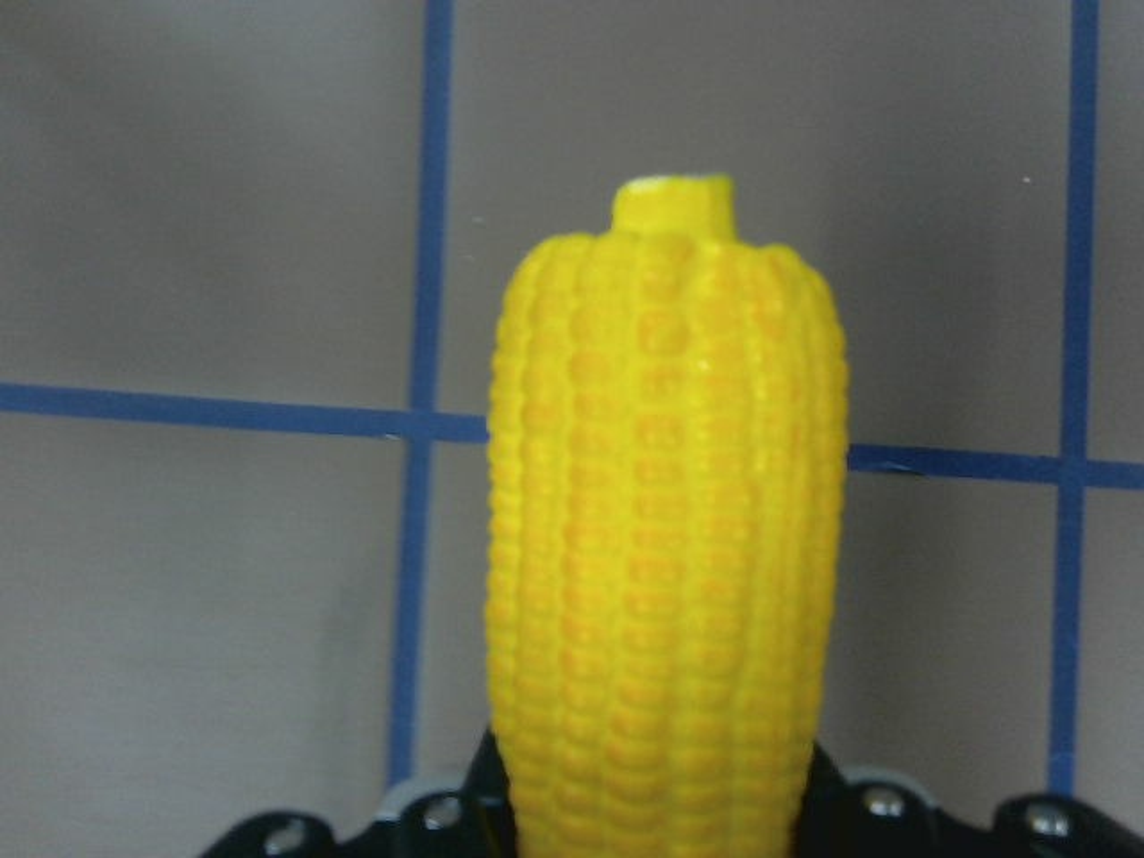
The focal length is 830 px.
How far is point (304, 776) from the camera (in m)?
0.28
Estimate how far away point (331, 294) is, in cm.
28.5
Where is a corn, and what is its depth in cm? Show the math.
Pixel: (669, 397)
Edge pixels: (493, 516), (840, 519)
Apparent size = √((840 - 493)² + (519 - 516)²) = 347 px
Physical size ≈ 4.6 cm
Depth = focal length × physical size / apparent size = 830 × 4.6 / 347 = 11.0 cm
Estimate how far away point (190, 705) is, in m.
0.28
